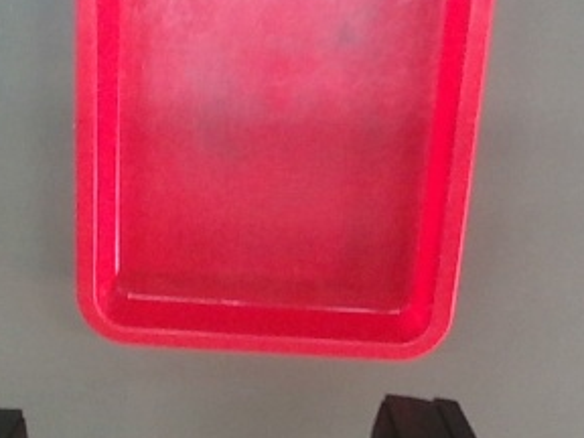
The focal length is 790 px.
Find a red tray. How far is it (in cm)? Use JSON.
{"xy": [286, 9], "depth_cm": 52.7}
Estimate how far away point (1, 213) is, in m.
0.569
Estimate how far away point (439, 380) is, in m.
0.592
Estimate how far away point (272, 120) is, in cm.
54.6
